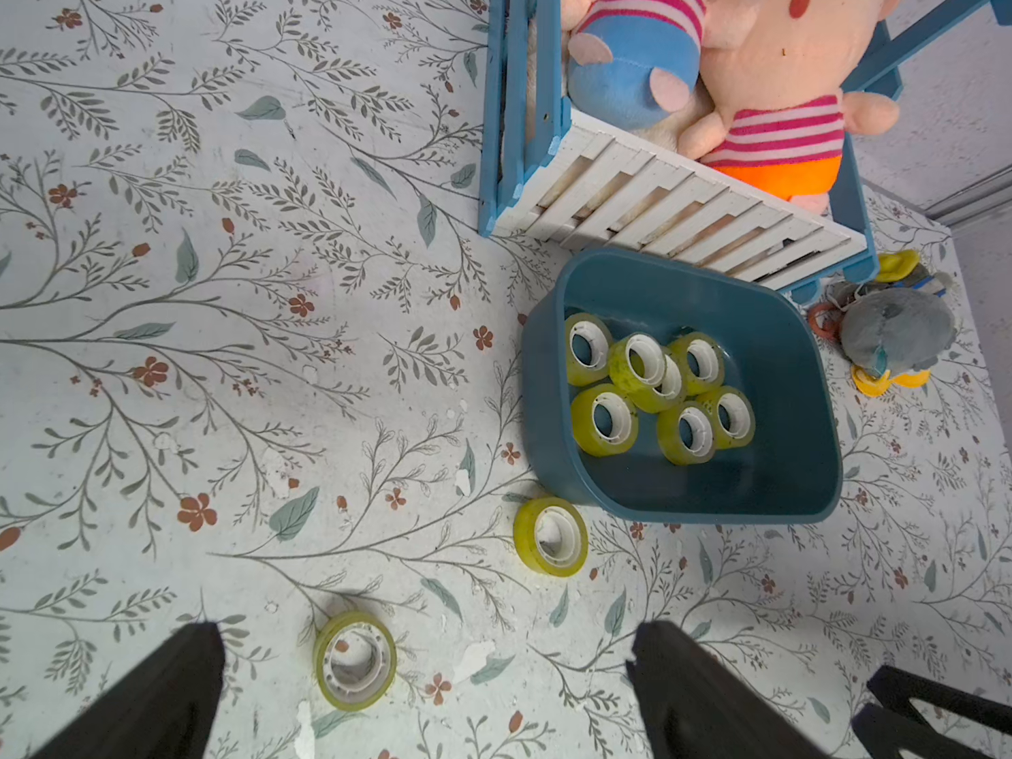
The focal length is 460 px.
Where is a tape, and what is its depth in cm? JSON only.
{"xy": [356, 644], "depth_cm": 25.5}
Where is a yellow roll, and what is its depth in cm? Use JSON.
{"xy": [601, 443], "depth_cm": 33.2}
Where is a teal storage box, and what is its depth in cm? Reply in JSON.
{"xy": [773, 480], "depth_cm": 37.7}
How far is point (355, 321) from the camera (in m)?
0.298
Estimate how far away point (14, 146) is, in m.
0.251
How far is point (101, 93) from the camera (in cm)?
27.4
